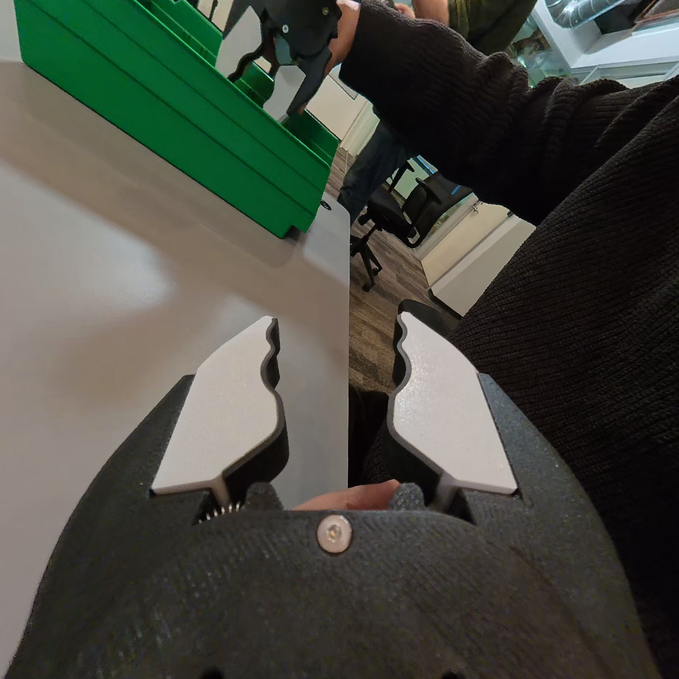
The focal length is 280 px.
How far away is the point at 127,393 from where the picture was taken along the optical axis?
5.75 inches

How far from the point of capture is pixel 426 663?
3.7cm

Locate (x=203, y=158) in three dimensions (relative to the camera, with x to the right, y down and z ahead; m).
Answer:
(-0.139, -0.186, 0.292)

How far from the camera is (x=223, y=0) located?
354.8 cm

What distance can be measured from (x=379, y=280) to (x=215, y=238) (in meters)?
2.37

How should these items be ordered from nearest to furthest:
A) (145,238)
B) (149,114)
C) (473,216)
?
(145,238) < (149,114) < (473,216)

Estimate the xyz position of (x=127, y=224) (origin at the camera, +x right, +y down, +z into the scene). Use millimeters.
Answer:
(-160, -87, 215)

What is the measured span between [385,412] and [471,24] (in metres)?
1.36

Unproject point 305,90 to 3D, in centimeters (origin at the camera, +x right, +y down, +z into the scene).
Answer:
(-3.7, -27.1, 30.9)

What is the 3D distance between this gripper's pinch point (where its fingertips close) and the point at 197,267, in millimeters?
154

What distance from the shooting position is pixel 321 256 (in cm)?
39.5

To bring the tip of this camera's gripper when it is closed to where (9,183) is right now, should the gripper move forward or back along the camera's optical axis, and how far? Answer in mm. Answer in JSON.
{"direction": "forward", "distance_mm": 32}

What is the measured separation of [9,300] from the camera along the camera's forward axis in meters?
0.14

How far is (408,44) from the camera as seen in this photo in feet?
1.03

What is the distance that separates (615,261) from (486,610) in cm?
24.6

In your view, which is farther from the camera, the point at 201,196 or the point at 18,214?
the point at 201,196

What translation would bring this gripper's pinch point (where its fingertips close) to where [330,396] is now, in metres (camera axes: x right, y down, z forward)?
(-0.006, 0.057, 0.093)

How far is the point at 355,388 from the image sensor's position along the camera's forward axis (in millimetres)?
383

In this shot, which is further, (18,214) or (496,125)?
(496,125)

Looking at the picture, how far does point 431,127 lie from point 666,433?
366 millimetres

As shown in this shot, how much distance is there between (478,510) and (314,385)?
182 millimetres

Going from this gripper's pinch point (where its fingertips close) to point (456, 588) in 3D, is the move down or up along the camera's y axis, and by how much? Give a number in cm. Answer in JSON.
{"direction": "down", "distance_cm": 4.8}

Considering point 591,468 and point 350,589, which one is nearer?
point 350,589

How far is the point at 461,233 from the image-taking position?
3454mm

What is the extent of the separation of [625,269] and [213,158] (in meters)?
0.36

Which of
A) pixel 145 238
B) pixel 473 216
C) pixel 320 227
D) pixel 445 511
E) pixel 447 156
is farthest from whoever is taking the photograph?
pixel 473 216

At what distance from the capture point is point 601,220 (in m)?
0.21
